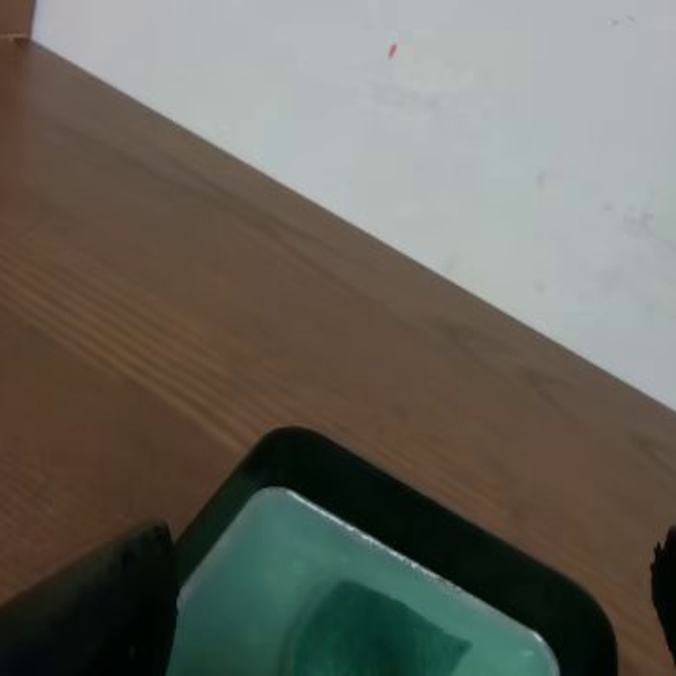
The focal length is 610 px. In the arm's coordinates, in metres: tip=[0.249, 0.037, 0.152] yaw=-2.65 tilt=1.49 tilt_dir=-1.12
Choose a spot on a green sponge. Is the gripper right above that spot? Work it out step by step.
Green sponge: at (361, 637)
Where the gripper would land: below the image
Gap right in the image ≈ 0.045 m
Gap up in the image ≈ 0.074 m
Image right, in the arm's axes = (cos(yaw), sin(yaw)) = (cos(-2.65), sin(-2.65)) = (-0.882, -0.472)
Image up, in the arm's axes = (-sin(yaw), cos(yaw)) = (0.472, -0.882)
Move = gap right × image right + gap up × image up = 0.045 × (-0.882, -0.472) + 0.074 × (0.472, -0.882) = (-0.005, -0.087) m
Goal = tip + move = (0.249, 0.037) + (-0.005, -0.087) = (0.244, -0.050) m
Distance to move = √((-0.005)² + (-0.087)²) = 0.087 m
Lined up (within 0.02 m)? 0.087 ≥ 0.02, so no
